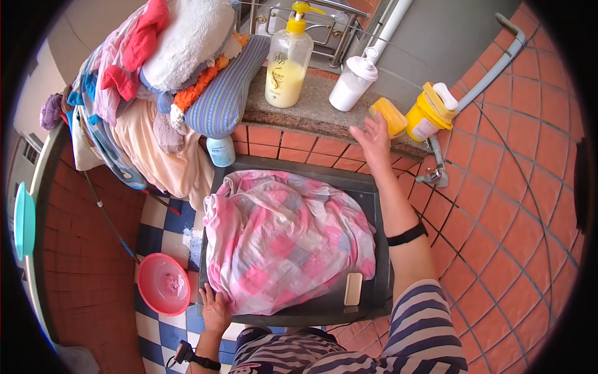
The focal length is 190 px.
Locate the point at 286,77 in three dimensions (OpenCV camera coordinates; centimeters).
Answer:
(-2.2, -22.7, 35.0)

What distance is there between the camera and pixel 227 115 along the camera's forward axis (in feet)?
1.125

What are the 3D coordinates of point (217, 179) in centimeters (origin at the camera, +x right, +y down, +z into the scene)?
(-27.2, -2.3, 61.7)

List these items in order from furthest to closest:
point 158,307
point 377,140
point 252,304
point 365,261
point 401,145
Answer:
point 158,307 → point 365,261 → point 401,145 → point 252,304 → point 377,140

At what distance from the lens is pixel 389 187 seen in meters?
0.337

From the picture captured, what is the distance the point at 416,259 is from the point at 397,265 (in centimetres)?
4.4

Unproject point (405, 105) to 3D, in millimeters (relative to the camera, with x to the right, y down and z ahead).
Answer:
(390, -291, 566)

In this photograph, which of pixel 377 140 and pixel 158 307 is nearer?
pixel 377 140

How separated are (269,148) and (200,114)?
315 millimetres

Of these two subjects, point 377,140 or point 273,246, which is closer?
point 377,140

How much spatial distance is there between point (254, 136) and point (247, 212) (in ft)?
0.789

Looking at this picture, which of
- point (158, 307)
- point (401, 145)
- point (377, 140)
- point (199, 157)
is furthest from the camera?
point (158, 307)

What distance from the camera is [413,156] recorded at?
1.911 ft

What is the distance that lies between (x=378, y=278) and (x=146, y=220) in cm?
150.8

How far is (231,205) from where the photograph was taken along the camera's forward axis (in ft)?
1.724

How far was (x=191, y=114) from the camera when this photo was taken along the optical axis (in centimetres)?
32.8

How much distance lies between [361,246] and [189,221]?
3.786 feet

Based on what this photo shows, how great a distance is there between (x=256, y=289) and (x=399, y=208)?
43.0cm

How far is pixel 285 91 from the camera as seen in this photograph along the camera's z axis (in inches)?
15.26

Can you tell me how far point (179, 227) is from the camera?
117.1 centimetres

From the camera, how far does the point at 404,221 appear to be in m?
0.312

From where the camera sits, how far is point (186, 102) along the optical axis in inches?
12.11
